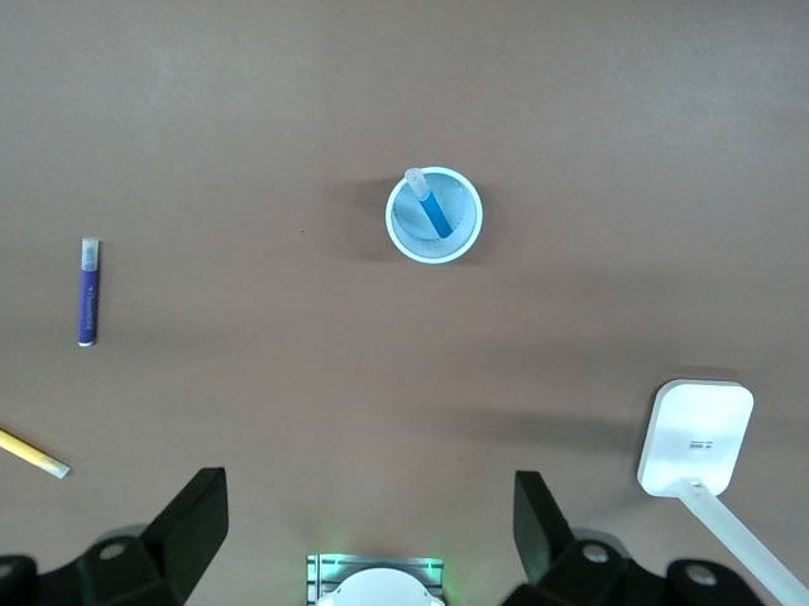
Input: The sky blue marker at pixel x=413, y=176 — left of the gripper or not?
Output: no
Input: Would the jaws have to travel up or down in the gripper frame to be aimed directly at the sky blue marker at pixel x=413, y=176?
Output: up
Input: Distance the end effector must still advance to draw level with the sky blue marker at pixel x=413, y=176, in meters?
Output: 0.292 meters
